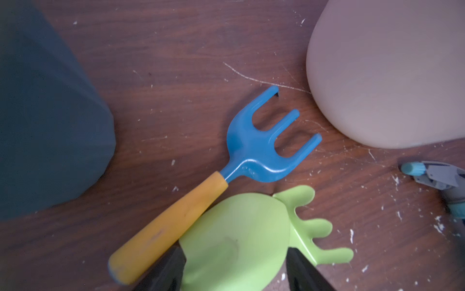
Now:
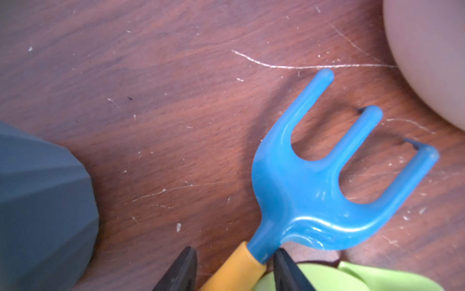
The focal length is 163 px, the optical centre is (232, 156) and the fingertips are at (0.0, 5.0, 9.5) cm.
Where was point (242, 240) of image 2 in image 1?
[215, 170]
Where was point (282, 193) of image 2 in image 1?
[243, 144]
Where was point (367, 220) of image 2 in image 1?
[285, 166]
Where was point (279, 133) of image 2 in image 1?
[246, 113]
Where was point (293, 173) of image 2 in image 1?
[251, 135]
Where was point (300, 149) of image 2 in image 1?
[257, 126]
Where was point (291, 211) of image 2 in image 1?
[246, 155]
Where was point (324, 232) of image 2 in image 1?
[262, 169]
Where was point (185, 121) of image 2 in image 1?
[187, 96]
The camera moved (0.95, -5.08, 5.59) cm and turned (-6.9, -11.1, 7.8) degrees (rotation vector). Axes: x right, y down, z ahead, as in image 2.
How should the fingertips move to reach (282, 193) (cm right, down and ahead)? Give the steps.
Same point in image 1: (243, 144)
Lens distortion: small, but non-square pixels can throw off triangulation
Depth by eye: about 8.4 cm
Right of the camera = (x - centre x) * depth / focal length = (282 - 232) * 8.4 / 163 = 2.6 cm
Down from the camera = (y - centre y) * depth / focal length = (193 - 156) * 8.4 / 163 = 1.9 cm
Offset = (right, down, depth) - fingertips = (2.6, 1.9, 8.4) - (0.0, 5.0, 9.5) = (2.6, -3.1, -1.1) cm
Between the fingers? no
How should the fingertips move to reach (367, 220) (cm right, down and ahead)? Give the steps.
Same point in image 1: (285, 166)
Lens distortion: small
Without the rotation = (285, 166) rotated by (6.9, 11.1, -7.8) degrees = (322, 136)
Disparity in y = 136 - 220 = -84 px
Pixels from centre = 136 - 156 = -20 px
Depth = (focal length * move down - pixels from centre * move ahead) / disparity = (163 * (-5.08) - (-20) * 5.59) / (-84) = (-828.04 - (-111.8)) / (-84) = -716.24 / (-84) = 8.5 cm
Right of the camera: about 7.0 cm
Down from the camera: about 3.1 cm
Offset = (right, down, depth) - fingertips = (7.0, 3.1, 8.5) - (0.0, 5.0, 9.5) = (7.0, -1.9, -1.0) cm
Between the fingers? no
